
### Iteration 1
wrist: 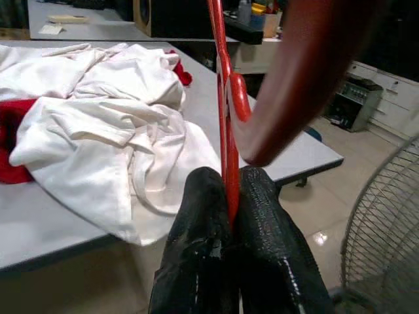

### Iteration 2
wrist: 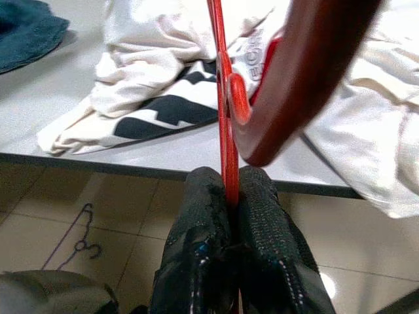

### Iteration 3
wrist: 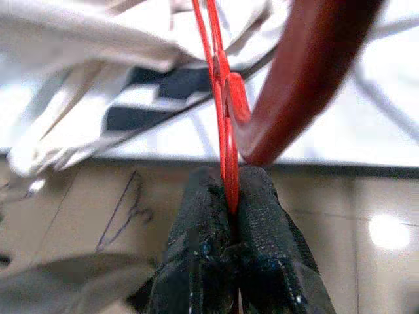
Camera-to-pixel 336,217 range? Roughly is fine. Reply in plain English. It's about 78 centimetres away.
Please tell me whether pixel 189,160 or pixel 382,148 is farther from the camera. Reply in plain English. That's pixel 189,160.
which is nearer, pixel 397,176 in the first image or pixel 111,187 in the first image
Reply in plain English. Pixel 111,187 in the first image, by the look of it.
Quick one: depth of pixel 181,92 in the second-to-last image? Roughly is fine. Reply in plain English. 26 centimetres, roughly.
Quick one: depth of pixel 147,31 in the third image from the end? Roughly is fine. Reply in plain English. Estimated at 88 centimetres.
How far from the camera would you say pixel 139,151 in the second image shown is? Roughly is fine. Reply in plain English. Pixel 139,151 in the second image shown sits about 26 centimetres away.
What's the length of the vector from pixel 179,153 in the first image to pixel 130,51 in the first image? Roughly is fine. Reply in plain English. Approximately 27 centimetres.
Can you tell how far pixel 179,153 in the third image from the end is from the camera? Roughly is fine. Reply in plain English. Depth: 28 centimetres.
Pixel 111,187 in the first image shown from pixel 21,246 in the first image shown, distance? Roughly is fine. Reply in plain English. Close to 8 centimetres.
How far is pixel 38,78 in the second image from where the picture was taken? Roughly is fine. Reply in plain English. That's 36 centimetres.
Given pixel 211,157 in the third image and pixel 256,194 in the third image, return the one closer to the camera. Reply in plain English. I'd say pixel 256,194 in the third image.
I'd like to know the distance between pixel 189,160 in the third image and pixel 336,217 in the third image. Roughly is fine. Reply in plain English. 74 centimetres or so.
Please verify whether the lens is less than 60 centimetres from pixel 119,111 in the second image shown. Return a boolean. true
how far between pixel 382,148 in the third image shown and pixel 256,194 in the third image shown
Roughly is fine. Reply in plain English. I'd say 11 centimetres.
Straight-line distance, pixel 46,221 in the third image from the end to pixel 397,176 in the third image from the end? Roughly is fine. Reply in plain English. 37 centimetres
